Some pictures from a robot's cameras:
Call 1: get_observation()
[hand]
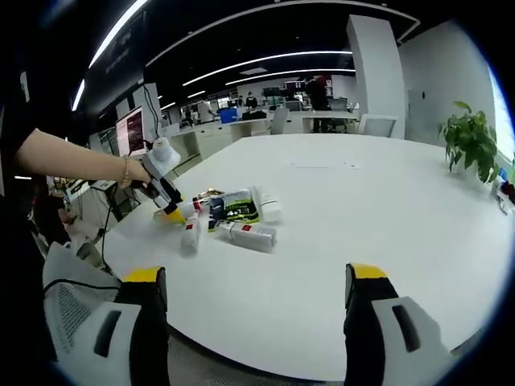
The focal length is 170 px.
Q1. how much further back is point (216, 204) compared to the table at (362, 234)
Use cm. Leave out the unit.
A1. 18.0

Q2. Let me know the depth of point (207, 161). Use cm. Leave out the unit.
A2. 86.5

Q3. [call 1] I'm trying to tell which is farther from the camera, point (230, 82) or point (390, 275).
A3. point (230, 82)

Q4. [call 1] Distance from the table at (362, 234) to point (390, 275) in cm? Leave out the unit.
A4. 10.6

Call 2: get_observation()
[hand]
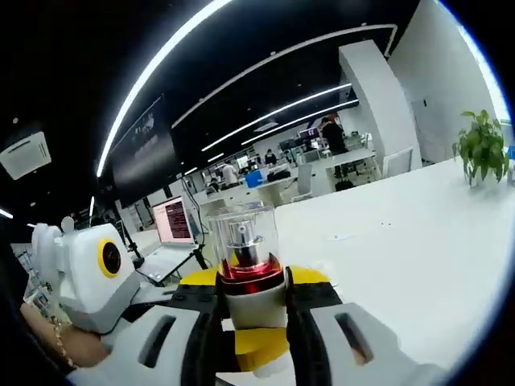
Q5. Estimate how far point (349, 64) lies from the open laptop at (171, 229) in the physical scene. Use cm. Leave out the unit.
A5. 320.2

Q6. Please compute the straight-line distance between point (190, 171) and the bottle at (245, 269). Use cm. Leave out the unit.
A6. 580.9

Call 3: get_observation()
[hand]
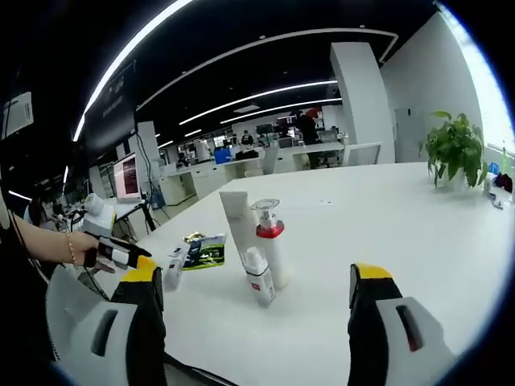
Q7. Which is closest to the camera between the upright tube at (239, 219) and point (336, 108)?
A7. upright tube at (239, 219)

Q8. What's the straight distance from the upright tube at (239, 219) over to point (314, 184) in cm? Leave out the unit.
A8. 63.7

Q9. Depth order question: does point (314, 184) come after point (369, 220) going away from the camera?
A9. yes

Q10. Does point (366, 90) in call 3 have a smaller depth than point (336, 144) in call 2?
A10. yes

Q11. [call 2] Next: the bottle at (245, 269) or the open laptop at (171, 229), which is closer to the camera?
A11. bottle

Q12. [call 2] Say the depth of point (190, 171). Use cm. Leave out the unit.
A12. 541.4

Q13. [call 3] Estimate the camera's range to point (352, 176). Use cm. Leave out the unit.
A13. 81.0

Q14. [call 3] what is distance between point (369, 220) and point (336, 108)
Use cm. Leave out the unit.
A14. 627.9

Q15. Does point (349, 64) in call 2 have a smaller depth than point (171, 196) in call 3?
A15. yes

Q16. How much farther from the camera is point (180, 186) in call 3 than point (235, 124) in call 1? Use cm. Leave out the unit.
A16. 117.6

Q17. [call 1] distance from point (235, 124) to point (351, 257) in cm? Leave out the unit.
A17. 277.1

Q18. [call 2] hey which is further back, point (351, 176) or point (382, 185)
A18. point (351, 176)

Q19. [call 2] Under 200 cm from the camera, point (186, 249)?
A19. yes

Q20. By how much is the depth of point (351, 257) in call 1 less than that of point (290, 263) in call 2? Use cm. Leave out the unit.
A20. 34.3

